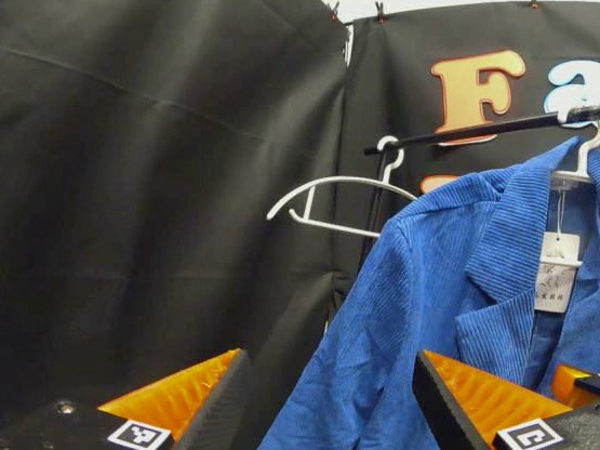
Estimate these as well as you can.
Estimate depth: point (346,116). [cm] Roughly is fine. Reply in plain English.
Around 107cm.
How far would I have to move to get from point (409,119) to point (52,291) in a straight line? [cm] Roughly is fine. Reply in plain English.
That's roughly 97cm.
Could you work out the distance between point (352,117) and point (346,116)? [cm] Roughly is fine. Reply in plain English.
approx 3cm
